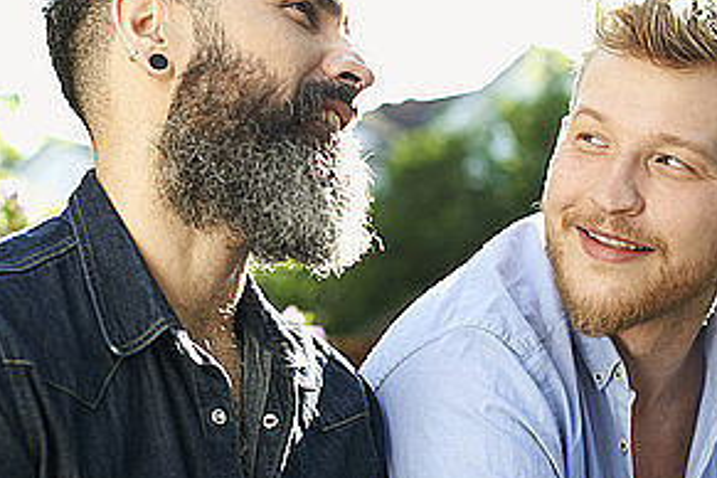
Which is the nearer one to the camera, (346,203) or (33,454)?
(33,454)

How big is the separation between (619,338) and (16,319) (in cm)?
108

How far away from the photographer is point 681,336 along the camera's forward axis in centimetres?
270

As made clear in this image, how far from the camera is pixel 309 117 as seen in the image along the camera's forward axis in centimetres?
223

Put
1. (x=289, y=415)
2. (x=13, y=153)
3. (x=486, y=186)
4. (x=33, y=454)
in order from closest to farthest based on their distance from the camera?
(x=33, y=454) → (x=289, y=415) → (x=13, y=153) → (x=486, y=186)

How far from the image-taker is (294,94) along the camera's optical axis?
7.27 ft

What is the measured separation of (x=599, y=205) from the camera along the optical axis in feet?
8.18

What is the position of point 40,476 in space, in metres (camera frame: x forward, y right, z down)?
(1.87, -0.36, 0.27)

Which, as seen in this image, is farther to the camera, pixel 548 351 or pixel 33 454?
pixel 548 351

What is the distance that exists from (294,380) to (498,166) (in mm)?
6360

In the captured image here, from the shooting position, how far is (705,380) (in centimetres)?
272

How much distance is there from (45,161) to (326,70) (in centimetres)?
1043

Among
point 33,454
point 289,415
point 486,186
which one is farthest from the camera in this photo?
point 486,186

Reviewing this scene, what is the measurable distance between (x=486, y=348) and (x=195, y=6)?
644 mm

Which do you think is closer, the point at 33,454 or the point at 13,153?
the point at 33,454

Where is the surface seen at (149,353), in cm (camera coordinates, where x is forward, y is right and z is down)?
(206, -26, 14)

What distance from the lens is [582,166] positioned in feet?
8.36

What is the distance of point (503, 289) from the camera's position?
2493 millimetres

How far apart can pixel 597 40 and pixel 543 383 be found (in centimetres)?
58

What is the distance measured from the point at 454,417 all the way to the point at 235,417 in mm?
363

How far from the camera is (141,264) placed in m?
2.11

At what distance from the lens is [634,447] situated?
8.75 feet

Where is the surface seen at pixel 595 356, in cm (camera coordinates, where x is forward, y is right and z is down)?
(253, 37, 18)
